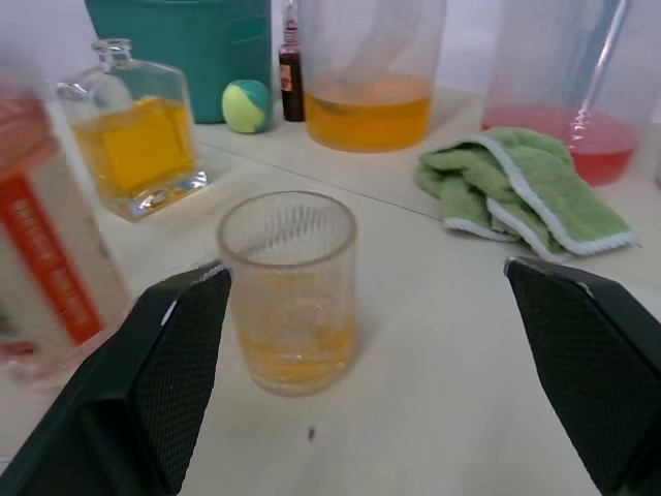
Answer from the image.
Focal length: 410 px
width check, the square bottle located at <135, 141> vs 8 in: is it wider no
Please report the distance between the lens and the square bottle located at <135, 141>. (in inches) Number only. 13.6
